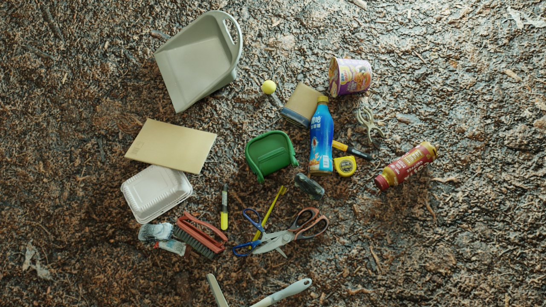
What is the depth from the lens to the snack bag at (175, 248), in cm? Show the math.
Edge pixels: (156, 242), (190, 253)
Real size across the view: about 9.5 cm
Apparent size = sqrt((190 - 156)^2 + (253 - 242)^2) = 36 px
Focal length: about 390 px
Distance from the camera = focal length * real size / apparent size = 390 * 9.5 / 36 = 102.9 cm
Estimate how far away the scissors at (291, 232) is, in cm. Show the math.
Edge pixels: (254, 254), (323, 215)
Real size across the view: about 20.6 cm
Apparent size = sqrt((323 - 254)^2 + (254 - 215)^2) = 79 px
Distance from the camera = focal length * real size / apparent size = 390 * 20.6 / 79 = 101.7 cm
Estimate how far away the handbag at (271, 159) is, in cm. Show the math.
Edge pixels: (248, 165), (292, 143)
Real size across the view: about 13.2 cm
Apparent size = sqrt((292 - 248)^2 + (165 - 143)^2) = 49 px
Distance from the camera = focal length * real size / apparent size = 390 * 13.2 / 49 = 105.1 cm
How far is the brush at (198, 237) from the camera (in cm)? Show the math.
Edge pixels: (177, 219), (223, 250)
Real size across the view: about 14.5 cm
Apparent size = sqrt((223 - 177)^2 + (250 - 219)^2) = 55 px
Distance from the camera = focal length * real size / apparent size = 390 * 14.5 / 55 = 102.8 cm
